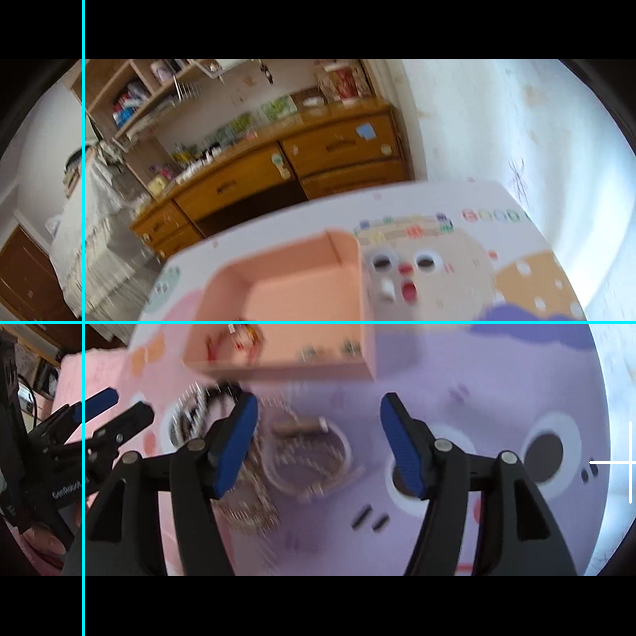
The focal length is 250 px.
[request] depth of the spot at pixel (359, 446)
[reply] Close to 16.2 cm.
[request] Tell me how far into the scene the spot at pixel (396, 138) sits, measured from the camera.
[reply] 50.3 cm.
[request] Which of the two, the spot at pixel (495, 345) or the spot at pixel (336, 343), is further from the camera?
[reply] That's the spot at pixel (336, 343).
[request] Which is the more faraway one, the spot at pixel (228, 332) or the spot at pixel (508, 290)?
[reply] That would be the spot at pixel (228, 332).
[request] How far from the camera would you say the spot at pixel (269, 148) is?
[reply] Around 56.8 cm.
